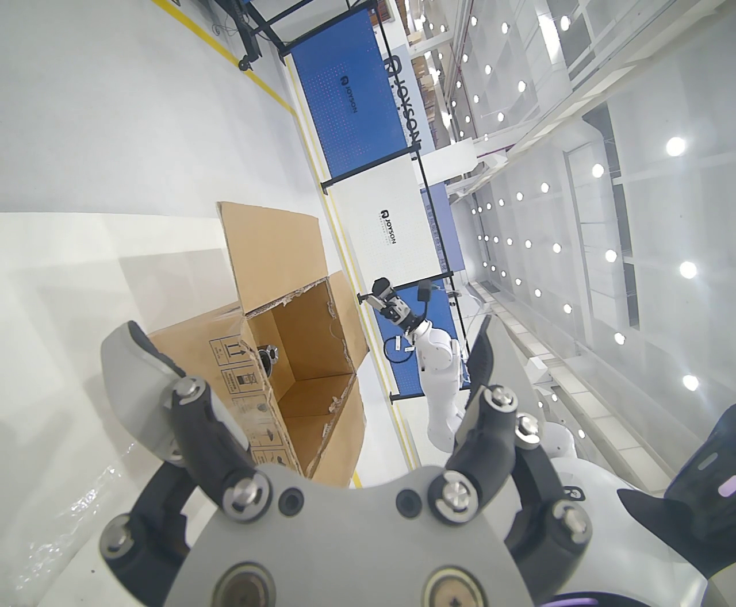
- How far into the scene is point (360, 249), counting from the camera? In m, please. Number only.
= 3.31
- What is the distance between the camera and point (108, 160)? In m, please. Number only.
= 0.96
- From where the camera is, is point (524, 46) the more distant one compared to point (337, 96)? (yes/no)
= Yes
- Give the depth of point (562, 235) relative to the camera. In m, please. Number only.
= 5.32
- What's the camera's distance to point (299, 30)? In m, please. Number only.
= 2.75
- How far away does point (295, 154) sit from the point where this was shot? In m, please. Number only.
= 2.73
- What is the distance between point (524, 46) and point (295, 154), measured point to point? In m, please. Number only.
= 4.75
